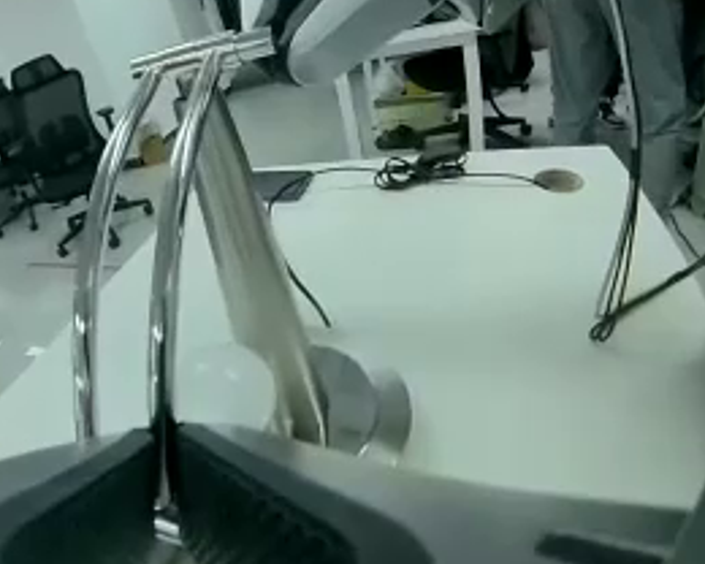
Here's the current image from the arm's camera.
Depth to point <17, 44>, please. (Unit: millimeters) 2346mm
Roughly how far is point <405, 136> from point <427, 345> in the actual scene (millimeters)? 2555mm
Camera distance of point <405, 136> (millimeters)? 2699mm
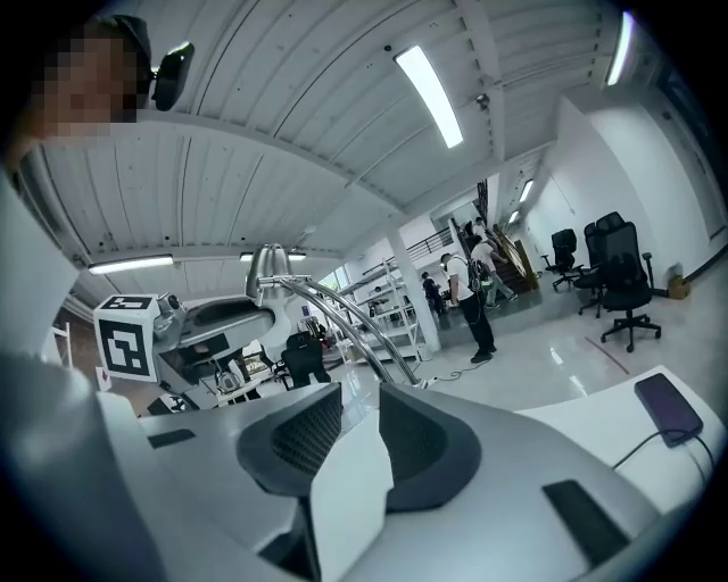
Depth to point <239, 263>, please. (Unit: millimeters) 3017mm
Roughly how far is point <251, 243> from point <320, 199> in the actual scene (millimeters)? 1444mm
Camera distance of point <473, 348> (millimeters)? 2494mm
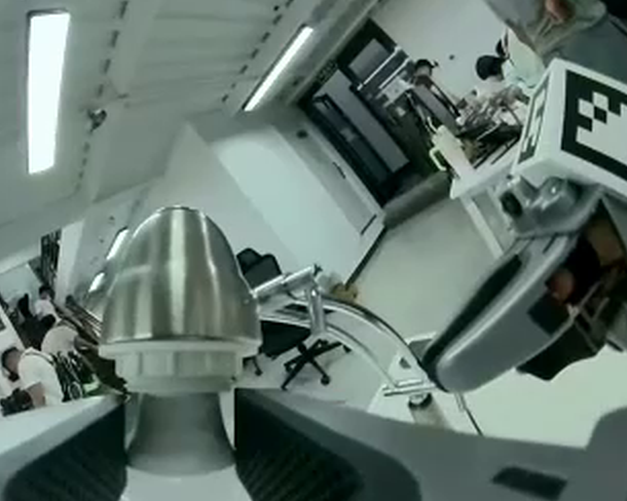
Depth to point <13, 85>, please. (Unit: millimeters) 1191mm
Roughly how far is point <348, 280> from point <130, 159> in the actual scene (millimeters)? 3207mm
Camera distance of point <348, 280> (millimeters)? 4293mm
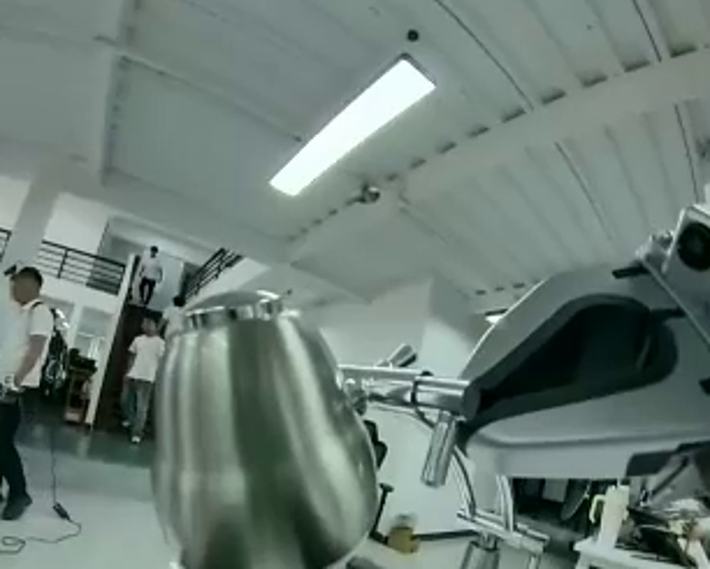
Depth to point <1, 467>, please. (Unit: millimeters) 1415mm
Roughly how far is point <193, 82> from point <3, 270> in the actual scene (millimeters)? 2042mm
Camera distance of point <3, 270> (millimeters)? 2035mm
